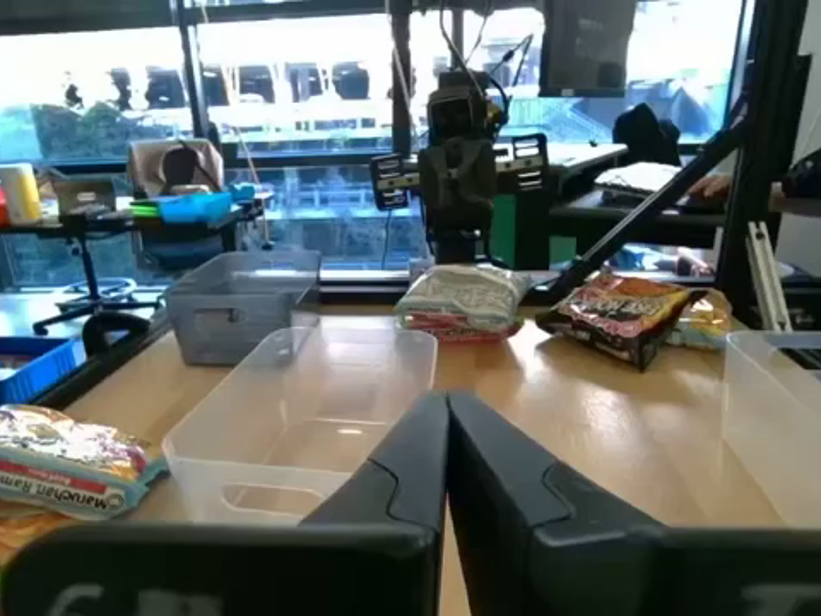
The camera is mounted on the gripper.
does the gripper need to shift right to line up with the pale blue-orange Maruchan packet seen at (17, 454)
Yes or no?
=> no
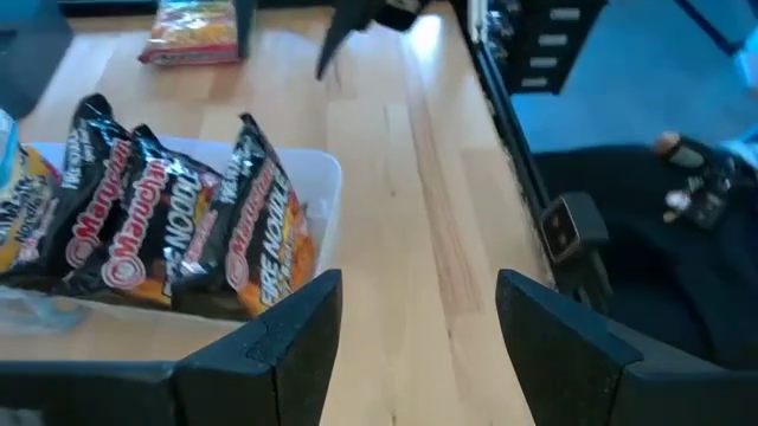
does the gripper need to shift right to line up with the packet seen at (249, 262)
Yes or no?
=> no
